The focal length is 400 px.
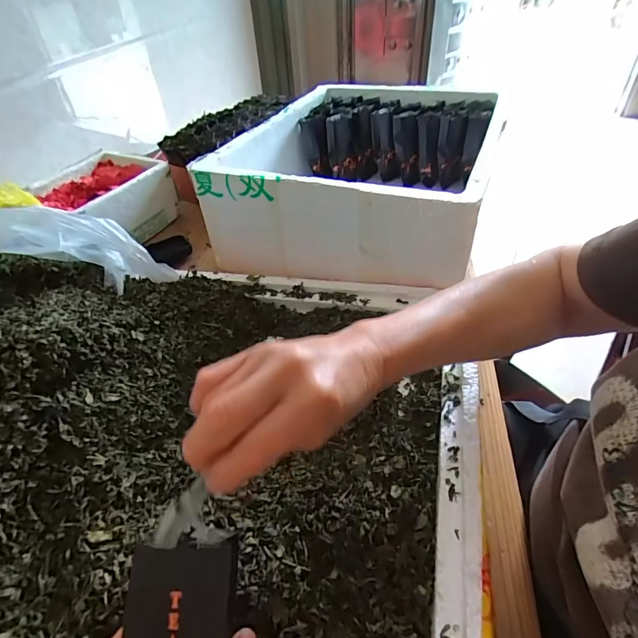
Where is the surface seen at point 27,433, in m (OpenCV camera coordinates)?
(-0.215, 0.084, 0.292)

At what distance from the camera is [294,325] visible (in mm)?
486

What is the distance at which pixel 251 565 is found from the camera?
10.76 inches

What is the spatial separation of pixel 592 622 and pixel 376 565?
0.131m

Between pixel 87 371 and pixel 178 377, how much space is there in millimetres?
82

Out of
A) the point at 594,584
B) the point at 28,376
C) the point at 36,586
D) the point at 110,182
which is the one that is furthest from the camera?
the point at 110,182

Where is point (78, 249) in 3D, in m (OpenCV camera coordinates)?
(-0.293, -0.085, 0.481)

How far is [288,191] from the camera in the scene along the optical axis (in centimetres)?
47.7

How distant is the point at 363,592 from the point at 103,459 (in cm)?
22.1

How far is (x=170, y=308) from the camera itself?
17.16 inches

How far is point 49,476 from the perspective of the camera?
29.8cm

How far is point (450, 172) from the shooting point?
0.713 metres

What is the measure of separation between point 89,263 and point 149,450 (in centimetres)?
28.1

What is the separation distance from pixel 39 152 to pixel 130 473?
0.657 metres

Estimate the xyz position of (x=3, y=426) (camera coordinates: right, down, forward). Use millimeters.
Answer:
(-227, 78, 285)

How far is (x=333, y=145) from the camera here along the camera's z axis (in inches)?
28.35

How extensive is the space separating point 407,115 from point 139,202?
50.0 cm

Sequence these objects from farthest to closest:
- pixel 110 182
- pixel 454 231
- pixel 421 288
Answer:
pixel 110 182
pixel 421 288
pixel 454 231

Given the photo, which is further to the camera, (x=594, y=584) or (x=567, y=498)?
(x=567, y=498)

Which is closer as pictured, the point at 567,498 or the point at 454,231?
the point at 567,498

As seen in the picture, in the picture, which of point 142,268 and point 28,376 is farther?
point 142,268

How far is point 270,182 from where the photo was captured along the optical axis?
0.476 m

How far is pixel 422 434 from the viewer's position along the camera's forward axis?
354mm
